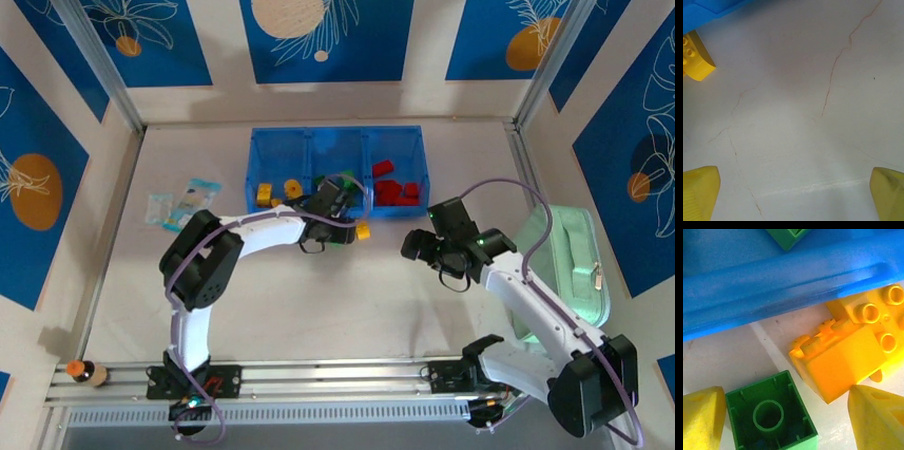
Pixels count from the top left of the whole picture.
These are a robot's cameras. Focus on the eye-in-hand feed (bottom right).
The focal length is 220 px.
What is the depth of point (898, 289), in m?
0.10
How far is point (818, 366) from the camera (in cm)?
9.2
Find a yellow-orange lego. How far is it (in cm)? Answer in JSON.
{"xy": [861, 343], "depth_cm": 9.7}
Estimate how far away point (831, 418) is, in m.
0.12
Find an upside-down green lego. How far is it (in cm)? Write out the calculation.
Pixel: (772, 416)
Endpoints: (730, 424), (805, 409)
Span in pixels = sqrt((805 - 730)^2 + (424 - 409)^2) = 76 px
Physical span ≈ 3.1 cm
Distance = focal length * physical span / span in pixels = 220 * 3.1 / 76 = 9.0 cm
